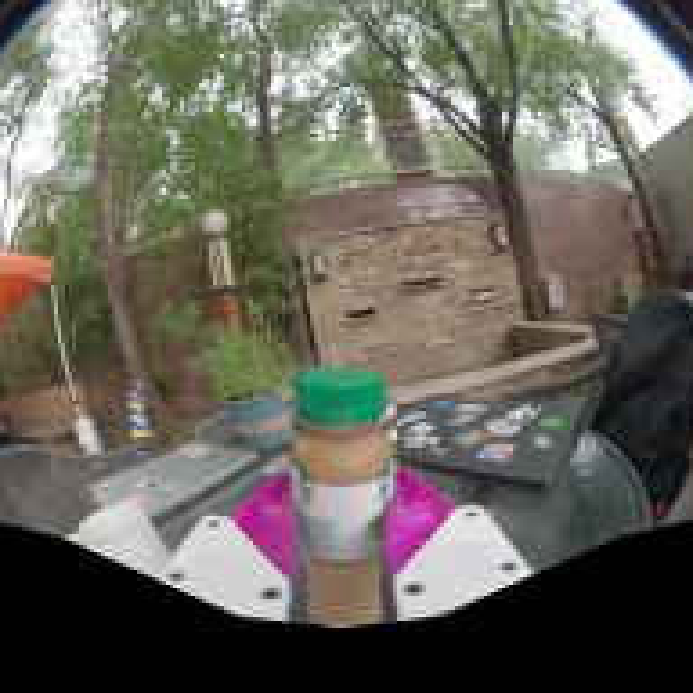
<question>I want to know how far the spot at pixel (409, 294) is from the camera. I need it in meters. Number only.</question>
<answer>3.30</answer>
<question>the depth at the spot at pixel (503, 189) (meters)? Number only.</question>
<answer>3.23</answer>
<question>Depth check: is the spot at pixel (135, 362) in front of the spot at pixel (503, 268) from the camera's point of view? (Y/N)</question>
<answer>Y</answer>
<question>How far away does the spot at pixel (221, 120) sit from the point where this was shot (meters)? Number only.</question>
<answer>2.72</answer>
